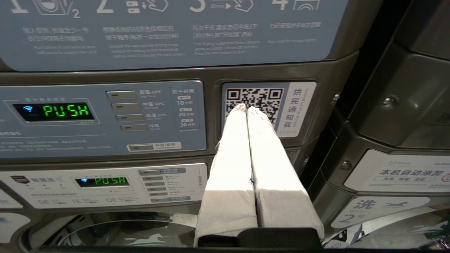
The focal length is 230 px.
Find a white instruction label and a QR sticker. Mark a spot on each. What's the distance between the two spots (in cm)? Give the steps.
White instruction label: at (399, 173), depth ≈ 37.0 cm
QR sticker: at (260, 97), depth ≈ 25.1 cm
Gap across the image ≈ 26.4 cm
Depth gap = 37.0 − 25.1 = 11.9 cm
Straight-line distance = √(gap across the image² + depth gap²) = √(26.4² + 11.9²) = 29.0 cm
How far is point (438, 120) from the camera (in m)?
0.284
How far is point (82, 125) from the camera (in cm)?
24.7
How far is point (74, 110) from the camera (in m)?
0.233
